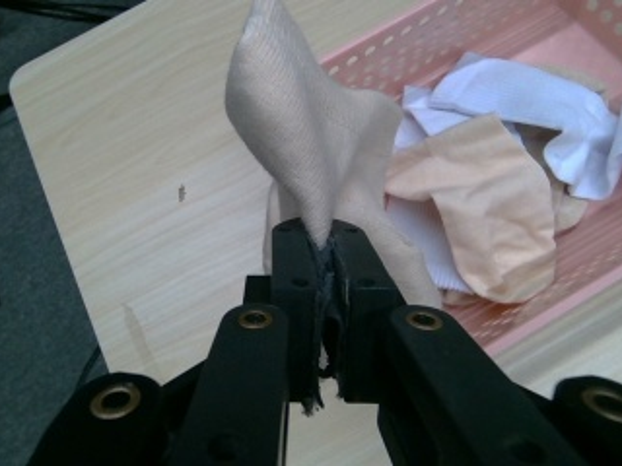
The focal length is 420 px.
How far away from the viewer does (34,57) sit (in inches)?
48.39

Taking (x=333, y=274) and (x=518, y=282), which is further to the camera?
(x=518, y=282)

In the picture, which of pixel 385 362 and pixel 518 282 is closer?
pixel 385 362

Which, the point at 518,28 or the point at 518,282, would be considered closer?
the point at 518,282

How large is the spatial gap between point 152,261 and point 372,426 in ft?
0.687

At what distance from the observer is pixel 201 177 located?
1.174 feet

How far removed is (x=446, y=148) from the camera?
298 millimetres

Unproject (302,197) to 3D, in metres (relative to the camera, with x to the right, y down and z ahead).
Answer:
(-0.002, -0.009, 0.109)

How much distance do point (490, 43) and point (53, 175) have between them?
0.404 meters

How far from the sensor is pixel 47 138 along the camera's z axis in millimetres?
380

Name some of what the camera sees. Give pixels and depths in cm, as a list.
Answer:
- beige cloth [304, 146]: 10.1 cm

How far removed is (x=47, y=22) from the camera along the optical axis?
127.3 cm

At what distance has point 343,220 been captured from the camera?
14.0cm

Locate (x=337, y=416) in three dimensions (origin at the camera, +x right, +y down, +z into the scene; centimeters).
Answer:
(1.8, 12.9, 29.8)

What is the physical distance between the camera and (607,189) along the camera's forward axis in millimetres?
313

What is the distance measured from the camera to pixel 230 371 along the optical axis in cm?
6.0

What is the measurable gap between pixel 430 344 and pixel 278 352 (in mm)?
24

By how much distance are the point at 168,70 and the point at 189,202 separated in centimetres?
14.1
